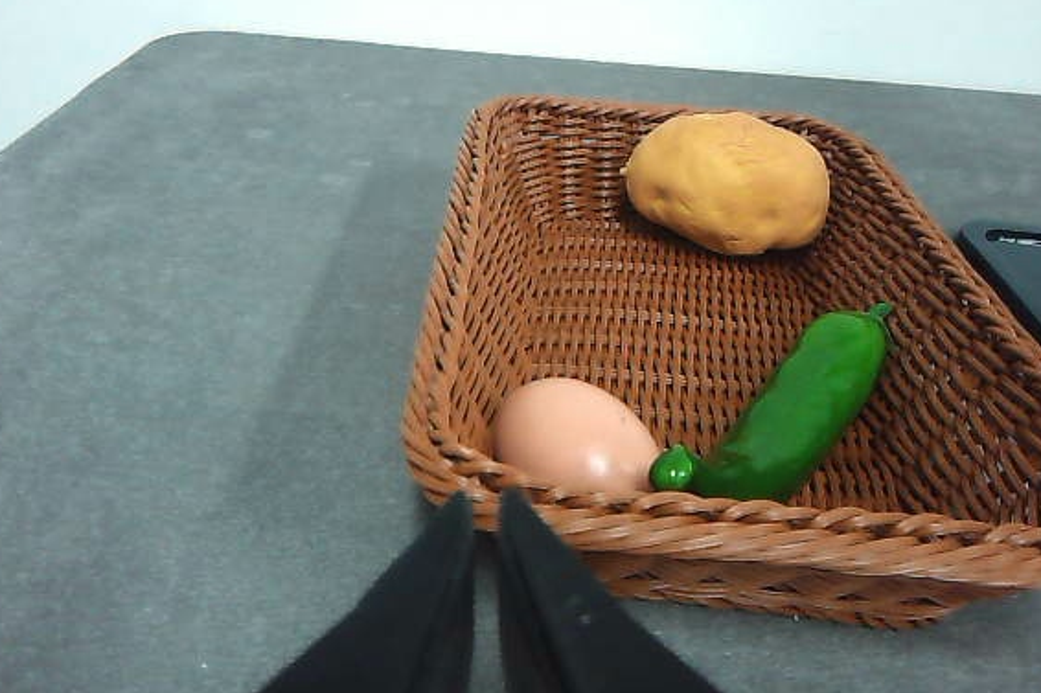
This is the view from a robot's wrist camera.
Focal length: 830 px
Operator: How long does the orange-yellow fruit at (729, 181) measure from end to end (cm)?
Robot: It's 9.2 centimetres long.
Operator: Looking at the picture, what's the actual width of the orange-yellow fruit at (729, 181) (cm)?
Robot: Roughly 6.3 centimetres.
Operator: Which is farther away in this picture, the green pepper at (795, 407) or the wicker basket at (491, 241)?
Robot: The wicker basket is the farther one.
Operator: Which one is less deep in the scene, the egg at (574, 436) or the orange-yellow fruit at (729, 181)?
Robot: Pretty sure it's the egg.
